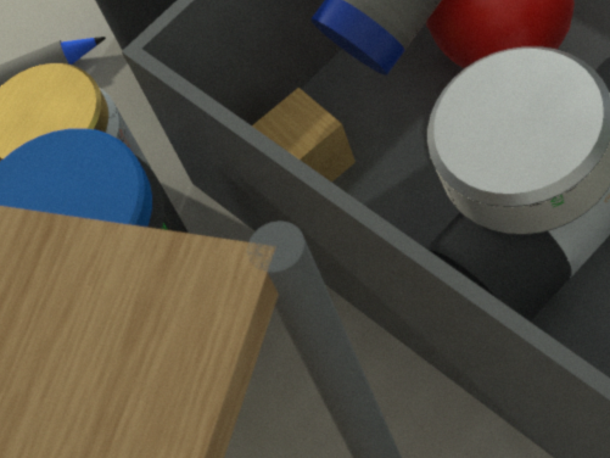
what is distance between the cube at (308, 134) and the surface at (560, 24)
About 141mm
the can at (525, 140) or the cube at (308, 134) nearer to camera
The can
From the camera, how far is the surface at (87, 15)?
About 879mm
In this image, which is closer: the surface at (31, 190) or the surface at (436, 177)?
The surface at (31, 190)
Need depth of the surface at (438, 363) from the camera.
About 691mm
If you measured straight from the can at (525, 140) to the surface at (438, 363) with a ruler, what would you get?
About 122mm
